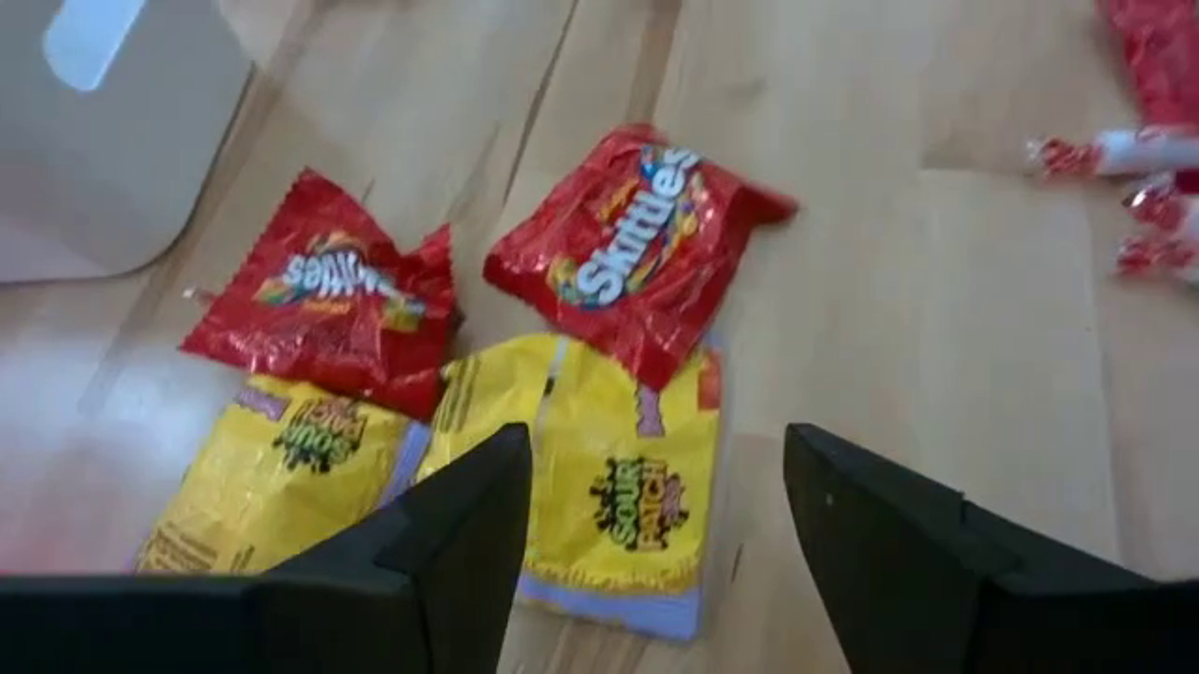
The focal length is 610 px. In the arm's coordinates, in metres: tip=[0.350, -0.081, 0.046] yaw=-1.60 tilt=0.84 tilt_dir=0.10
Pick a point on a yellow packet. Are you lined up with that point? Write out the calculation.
Yellow packet: at (619, 491)
Spot straight below the gripper: (673, 506)
Error right in the image: about -0.013 m
Error up in the image: about 0.004 m
Image right, in the arm's axes = (cos(yaw), sin(yaw)) = (cos(-1.60), sin(-1.60)) = (-0.029, -1.000)
Image up, in the arm's axes = (-sin(yaw), cos(yaw)) = (1.000, -0.029)
Move = error right * image right + error up * image up = -0.013 * (-0.029, -1.000) + 0.004 * (1.000, -0.029) = (0.004, 0.013) m
Goal = tip + move = (0.350, -0.081) + (0.004, 0.013) = (0.354, -0.068) m
Distance to move = sqrt(0.004^2 + 0.013^2) = 0.014 m
Lined up (within 0.02 m)? 0.014 < 0.02, so yes
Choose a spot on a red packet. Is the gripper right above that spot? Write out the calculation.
Red packet: at (628, 246)
Spot straight below the gripper: (673, 506)
Error right in the image: about -0.008 m
Error up in the image: about 0.076 m
Image right, in the arm's axes = (cos(yaw), sin(yaw)) = (cos(-1.60), sin(-1.60)) = (-0.029, -1.000)
Image up, in the arm's axes = (-sin(yaw), cos(yaw)) = (1.000, -0.029)
Move = error right * image right + error up * image up = -0.008 * (-0.029, -1.000) + 0.076 * (1.000, -0.029) = (0.076, 0.006) m
Goal = tip + move = (0.350, -0.081) + (0.076, 0.006) = (0.426, -0.075) m
Distance to move = sqrt(0.076^2 + 0.006^2) = 0.076 m
Lined up (within 0.02 m)? 0.076 >= 0.02, so no
